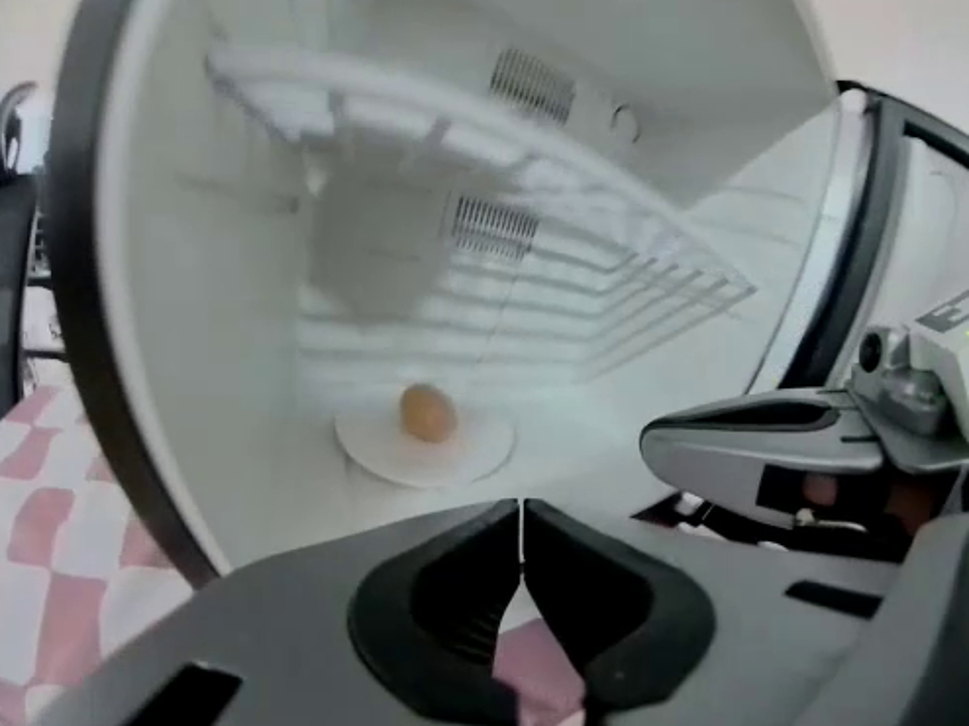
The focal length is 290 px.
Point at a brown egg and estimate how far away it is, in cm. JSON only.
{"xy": [426, 413], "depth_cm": 22.8}
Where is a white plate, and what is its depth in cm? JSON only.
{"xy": [387, 452], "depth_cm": 21.5}
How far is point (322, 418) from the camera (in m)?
0.215
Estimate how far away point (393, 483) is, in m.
0.192
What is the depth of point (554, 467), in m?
0.259
